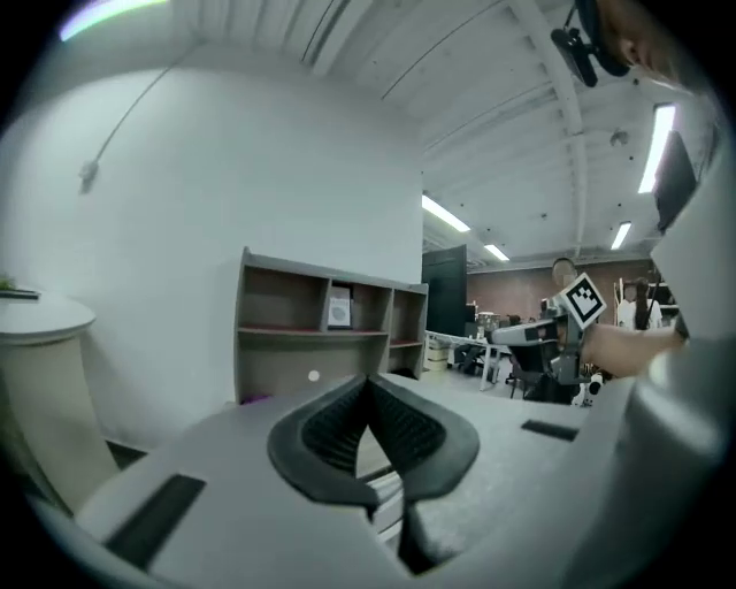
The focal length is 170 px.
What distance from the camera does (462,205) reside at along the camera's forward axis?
2564mm

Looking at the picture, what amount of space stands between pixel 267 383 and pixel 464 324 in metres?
1.31

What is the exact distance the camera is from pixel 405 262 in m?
1.05

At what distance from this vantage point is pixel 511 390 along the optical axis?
2016 millimetres

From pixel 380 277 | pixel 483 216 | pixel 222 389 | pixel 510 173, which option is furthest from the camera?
pixel 483 216

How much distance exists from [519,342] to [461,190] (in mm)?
2823

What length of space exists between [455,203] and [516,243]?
245.9 cm

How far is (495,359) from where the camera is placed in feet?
8.42

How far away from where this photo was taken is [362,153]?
2.979ft

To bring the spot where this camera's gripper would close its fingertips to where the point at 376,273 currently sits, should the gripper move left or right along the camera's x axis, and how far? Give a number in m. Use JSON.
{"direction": "right", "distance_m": 0.057}

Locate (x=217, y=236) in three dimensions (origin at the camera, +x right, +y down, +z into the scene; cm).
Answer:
(-58.2, -21.8, 55.2)

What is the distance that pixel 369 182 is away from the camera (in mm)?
927

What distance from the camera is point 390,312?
81.2 cm

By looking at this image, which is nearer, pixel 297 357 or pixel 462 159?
pixel 297 357

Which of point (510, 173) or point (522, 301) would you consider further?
point (522, 301)

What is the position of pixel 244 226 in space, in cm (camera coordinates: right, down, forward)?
(-49.3, -26.8, 60.6)

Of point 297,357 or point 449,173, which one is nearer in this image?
point 297,357

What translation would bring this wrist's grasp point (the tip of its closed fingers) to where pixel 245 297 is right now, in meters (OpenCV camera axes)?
(-0.477, -0.029, 0.497)

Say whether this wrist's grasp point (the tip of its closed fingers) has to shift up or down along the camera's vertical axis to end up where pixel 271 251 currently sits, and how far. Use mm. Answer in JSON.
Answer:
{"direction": "up", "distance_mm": 220}

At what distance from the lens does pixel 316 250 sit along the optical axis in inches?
30.28

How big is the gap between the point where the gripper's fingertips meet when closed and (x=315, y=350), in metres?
0.71

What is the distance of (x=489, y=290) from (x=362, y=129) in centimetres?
547.2

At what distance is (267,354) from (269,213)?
1.970ft

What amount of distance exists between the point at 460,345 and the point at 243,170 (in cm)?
387.9

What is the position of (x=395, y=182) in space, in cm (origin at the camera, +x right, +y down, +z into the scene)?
(20.1, -72.3, 103.4)

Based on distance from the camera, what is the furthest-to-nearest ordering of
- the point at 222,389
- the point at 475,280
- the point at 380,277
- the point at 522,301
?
1. the point at 475,280
2. the point at 522,301
3. the point at 380,277
4. the point at 222,389

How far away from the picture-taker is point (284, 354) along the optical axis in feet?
2.22
